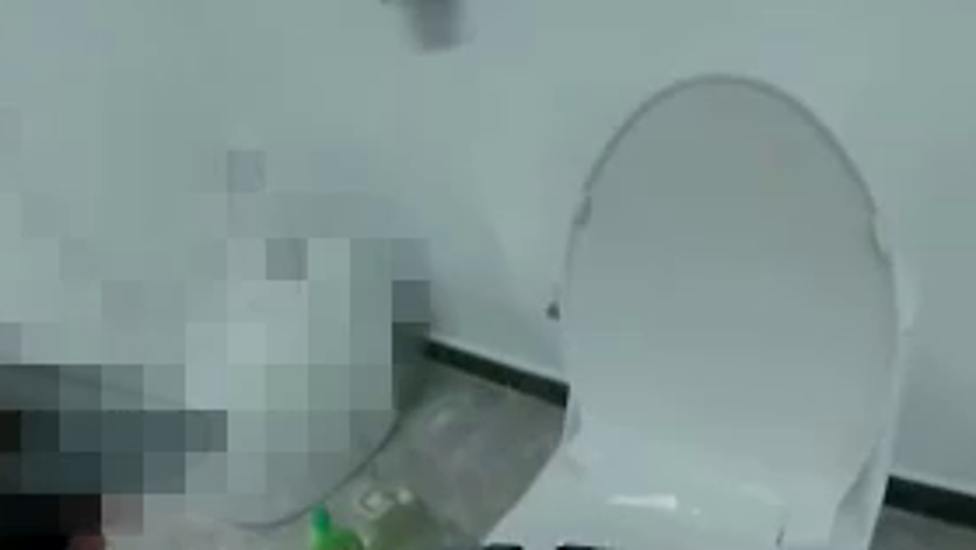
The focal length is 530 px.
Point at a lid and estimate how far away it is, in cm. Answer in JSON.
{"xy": [725, 310], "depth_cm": 50.3}
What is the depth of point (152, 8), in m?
1.273
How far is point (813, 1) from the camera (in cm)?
56.8
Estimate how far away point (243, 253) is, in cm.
117.0
